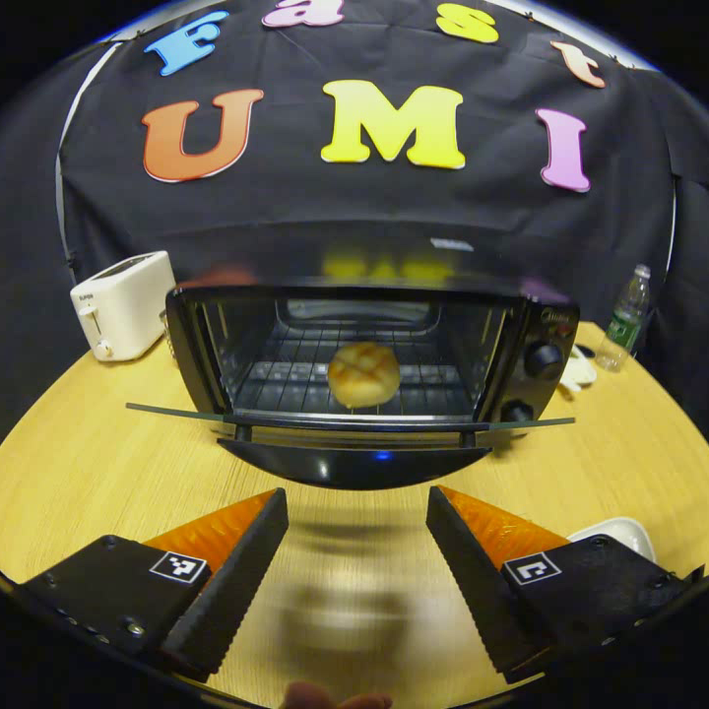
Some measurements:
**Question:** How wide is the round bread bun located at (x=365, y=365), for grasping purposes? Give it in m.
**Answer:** 0.059 m

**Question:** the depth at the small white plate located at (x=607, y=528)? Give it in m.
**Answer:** 0.175 m

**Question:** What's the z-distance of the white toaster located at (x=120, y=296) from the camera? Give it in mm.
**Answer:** 360 mm

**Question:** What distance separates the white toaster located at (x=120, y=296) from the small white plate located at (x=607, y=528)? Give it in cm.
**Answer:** 67.1 cm

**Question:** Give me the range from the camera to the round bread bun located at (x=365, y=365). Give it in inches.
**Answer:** 9.9 in

